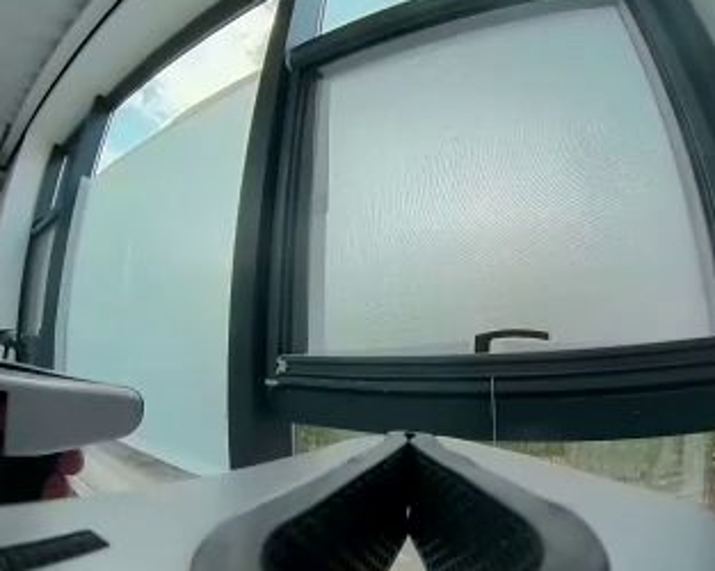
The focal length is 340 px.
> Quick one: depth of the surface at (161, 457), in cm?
102.0
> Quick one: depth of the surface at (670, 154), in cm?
43.0
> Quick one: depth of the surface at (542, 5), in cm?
54.8
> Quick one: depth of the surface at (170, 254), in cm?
107.9
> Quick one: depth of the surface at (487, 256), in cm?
57.8
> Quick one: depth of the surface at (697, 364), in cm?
33.4
